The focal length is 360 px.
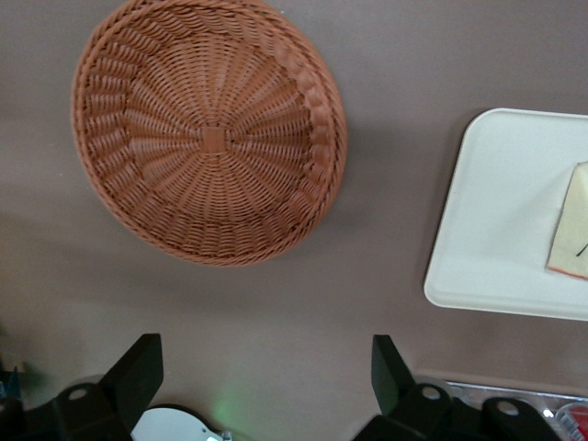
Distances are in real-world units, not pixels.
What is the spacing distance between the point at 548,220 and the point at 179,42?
48.0 centimetres

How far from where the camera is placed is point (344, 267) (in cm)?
49.1

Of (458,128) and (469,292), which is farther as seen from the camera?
(469,292)

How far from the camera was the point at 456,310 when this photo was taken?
0.509 meters

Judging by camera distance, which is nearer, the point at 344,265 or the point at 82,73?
the point at 82,73

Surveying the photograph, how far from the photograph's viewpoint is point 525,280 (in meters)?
0.479

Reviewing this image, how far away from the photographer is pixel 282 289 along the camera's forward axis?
51.4 centimetres

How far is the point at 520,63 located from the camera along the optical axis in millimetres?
372

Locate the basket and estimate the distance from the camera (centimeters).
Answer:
(211,139), 41.3 centimeters

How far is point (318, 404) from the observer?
2.006ft

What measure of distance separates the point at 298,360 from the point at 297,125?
14.59 inches

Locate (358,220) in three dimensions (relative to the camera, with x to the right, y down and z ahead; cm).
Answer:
(8.0, -0.6, 46.0)

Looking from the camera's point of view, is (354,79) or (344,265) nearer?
(354,79)

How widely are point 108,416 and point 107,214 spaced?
451 mm

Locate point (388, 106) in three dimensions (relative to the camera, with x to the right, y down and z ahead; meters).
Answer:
(0.103, -0.134, 0.398)

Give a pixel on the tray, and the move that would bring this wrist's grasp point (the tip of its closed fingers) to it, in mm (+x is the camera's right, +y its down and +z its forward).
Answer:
[501,230], offset (272, -46, 287)

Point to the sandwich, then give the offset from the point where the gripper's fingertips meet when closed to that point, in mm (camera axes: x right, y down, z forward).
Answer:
(571, 226), offset (350, -51, 272)

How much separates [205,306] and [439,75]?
0.436 m

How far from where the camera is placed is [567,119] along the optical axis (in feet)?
1.281

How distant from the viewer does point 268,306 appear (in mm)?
529
